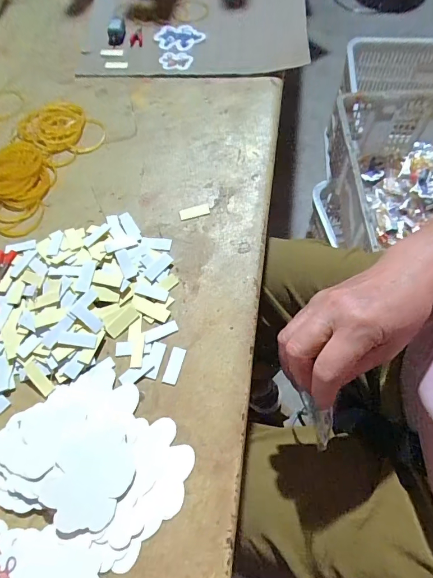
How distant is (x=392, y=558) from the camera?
12.73 inches

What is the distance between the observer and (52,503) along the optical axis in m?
0.246

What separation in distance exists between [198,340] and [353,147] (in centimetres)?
59.4

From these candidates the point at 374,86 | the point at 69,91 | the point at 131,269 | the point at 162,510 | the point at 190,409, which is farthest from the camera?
the point at 374,86

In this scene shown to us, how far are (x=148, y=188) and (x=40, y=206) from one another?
106 millimetres

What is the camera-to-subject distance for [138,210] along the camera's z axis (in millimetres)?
361

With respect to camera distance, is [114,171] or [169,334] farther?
[114,171]

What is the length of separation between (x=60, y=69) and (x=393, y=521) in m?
0.579

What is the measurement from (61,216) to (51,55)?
0.712 ft

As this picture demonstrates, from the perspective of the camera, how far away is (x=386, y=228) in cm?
76.2

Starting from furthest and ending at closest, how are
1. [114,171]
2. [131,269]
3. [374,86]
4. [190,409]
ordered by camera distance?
[374,86] → [114,171] → [131,269] → [190,409]

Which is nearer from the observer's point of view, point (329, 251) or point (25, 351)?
point (25, 351)

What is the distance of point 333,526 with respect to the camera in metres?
0.337

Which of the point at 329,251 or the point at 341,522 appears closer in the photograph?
the point at 341,522

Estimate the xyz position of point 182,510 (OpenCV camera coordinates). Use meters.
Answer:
(-0.023, 0.150, 0.252)

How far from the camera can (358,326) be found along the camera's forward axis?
0.261 metres

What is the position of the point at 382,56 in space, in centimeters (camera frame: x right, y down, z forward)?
(46.5, -65.1, 104.7)

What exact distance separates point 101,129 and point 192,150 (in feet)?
0.341

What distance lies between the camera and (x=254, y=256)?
33.7 cm

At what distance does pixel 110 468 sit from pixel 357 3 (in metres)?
1.332

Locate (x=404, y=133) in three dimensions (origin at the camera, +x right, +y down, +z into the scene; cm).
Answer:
(43.8, -36.2, 87.0)

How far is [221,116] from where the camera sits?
40.5 centimetres

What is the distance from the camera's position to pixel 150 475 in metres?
0.262
